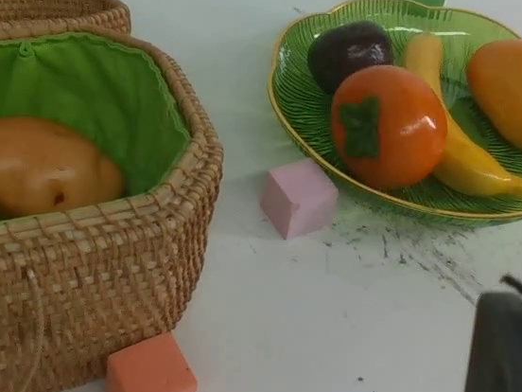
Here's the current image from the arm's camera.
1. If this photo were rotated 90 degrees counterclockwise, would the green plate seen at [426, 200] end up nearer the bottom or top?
top
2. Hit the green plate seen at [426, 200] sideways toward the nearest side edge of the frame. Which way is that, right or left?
right
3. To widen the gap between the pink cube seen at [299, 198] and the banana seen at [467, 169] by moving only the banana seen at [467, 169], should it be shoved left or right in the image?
right
